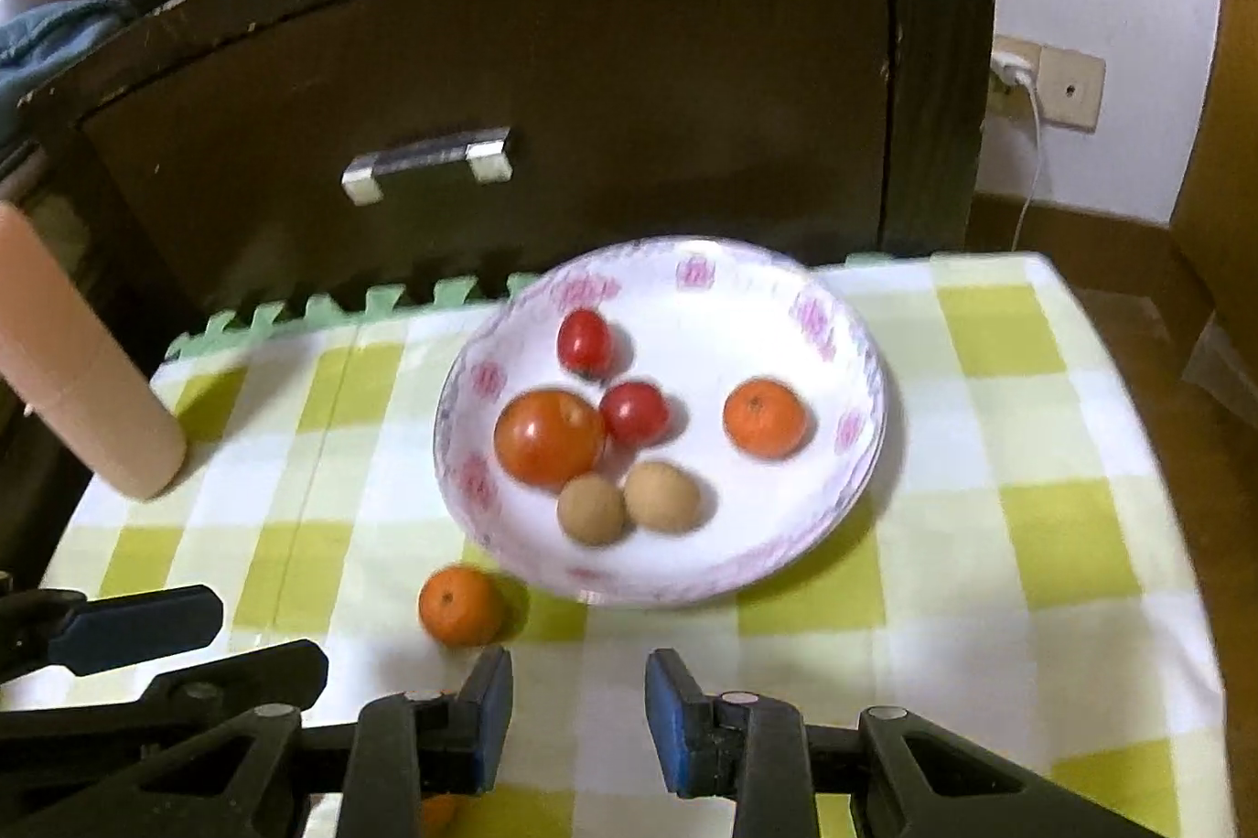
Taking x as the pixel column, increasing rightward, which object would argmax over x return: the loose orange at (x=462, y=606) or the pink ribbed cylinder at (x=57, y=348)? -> the loose orange
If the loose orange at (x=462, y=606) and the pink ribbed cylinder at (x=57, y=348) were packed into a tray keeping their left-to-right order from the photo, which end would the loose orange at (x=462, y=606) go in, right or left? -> right
